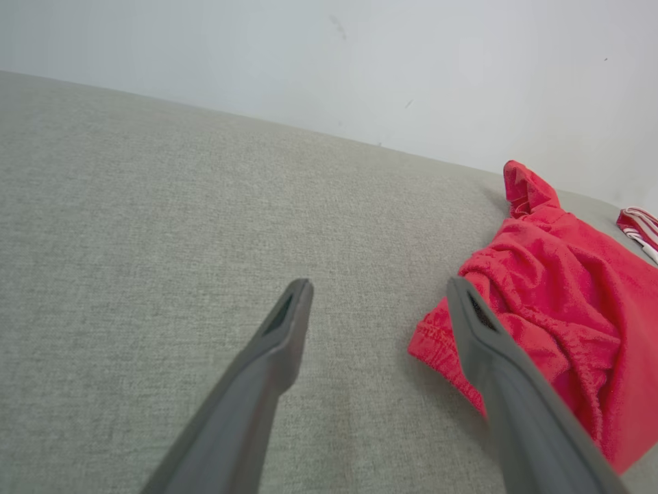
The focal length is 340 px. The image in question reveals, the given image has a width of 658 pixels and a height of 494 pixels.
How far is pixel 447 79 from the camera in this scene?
537 mm

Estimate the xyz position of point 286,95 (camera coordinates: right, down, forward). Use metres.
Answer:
(-0.067, -0.242, 0.531)

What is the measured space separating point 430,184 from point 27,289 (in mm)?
280

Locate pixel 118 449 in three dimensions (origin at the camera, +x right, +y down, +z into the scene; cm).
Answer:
(-7.2, 6.9, 12.1)

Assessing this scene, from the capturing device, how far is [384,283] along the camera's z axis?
0.197m

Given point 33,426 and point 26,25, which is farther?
point 26,25

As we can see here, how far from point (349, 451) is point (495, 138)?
650 millimetres

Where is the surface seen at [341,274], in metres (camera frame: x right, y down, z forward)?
(0.008, 0.015, 0.194)

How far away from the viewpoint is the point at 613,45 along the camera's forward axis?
20.36 inches

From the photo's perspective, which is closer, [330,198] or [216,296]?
[216,296]

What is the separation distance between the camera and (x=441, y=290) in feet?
0.665

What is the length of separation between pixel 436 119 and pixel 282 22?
11.70 inches

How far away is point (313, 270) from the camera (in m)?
0.191

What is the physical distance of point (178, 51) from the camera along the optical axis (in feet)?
1.589

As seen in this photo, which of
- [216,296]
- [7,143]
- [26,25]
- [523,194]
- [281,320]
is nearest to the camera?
[281,320]

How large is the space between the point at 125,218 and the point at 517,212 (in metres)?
0.296

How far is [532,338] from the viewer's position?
0.483ft

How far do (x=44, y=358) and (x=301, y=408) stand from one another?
98 millimetres

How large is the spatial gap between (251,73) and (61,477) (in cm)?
51.9

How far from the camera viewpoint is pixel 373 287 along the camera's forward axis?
0.632 feet

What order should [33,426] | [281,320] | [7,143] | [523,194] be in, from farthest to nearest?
[523,194], [7,143], [33,426], [281,320]

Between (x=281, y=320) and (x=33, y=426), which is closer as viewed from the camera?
(x=281, y=320)

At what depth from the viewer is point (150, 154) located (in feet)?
0.775
